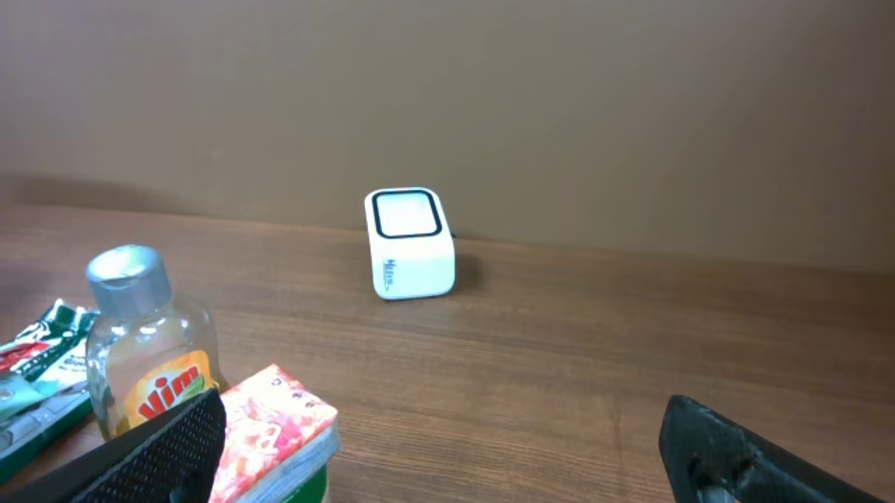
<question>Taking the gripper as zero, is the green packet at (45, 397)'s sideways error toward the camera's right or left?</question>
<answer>Left.</answer>
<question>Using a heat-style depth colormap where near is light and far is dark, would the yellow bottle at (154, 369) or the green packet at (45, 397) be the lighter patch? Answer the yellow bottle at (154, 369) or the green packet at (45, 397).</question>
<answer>The yellow bottle.</answer>
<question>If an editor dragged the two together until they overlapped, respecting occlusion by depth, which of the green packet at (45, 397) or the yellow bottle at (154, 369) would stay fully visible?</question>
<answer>The yellow bottle.</answer>
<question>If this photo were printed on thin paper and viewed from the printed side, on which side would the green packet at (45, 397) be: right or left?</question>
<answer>Left.</answer>
